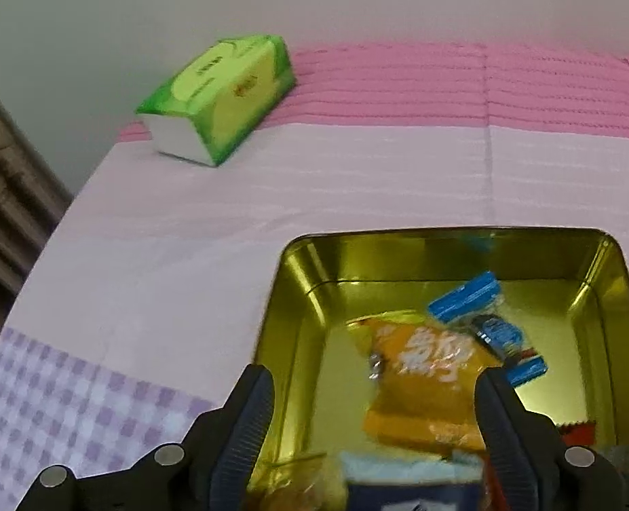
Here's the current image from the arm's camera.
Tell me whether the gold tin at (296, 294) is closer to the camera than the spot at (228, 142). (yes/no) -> yes
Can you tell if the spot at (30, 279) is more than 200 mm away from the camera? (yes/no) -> yes
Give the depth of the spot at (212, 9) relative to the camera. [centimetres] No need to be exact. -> 44
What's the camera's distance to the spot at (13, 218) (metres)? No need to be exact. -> 0.79
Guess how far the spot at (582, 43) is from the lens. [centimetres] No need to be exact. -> 33
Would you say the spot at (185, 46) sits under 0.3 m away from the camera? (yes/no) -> no
